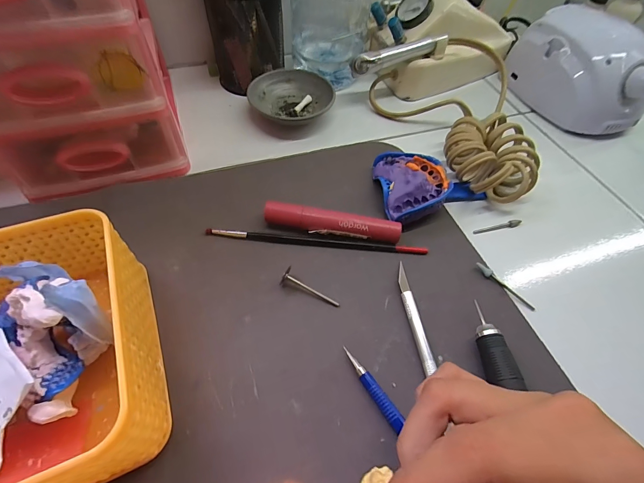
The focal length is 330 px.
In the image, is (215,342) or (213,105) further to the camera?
(213,105)

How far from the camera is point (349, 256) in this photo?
25.1 centimetres

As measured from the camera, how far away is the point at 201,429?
0.597ft

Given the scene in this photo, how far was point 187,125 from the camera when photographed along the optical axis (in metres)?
0.341

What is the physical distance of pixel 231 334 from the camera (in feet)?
0.695

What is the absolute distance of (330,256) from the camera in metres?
0.250

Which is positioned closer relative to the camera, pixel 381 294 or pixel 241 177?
pixel 381 294

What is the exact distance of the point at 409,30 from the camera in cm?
35.8

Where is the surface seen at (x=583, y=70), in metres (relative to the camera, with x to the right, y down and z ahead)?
(0.263, -0.172, 0.328)

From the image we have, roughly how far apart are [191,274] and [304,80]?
0.254 meters

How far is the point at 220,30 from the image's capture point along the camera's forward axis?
0.333 meters

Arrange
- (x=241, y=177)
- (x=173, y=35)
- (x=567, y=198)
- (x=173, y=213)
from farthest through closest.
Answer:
(x=173, y=35), (x=567, y=198), (x=241, y=177), (x=173, y=213)

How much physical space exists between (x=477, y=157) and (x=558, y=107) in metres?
0.168

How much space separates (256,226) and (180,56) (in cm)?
27.5

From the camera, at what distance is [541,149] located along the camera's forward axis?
0.360 metres

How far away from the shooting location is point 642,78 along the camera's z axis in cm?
31.4

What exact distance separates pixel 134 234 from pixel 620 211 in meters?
0.419

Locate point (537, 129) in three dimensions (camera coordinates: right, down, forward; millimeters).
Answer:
(243, -126, 367)

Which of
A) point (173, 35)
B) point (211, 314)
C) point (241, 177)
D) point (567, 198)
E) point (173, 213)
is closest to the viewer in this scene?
point (211, 314)

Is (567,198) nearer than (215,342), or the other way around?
(215,342)

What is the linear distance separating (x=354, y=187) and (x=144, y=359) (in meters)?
0.204

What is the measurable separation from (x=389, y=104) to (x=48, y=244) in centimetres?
35.2

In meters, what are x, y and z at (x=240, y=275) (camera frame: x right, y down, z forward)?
(-0.059, 0.025, 0.236)
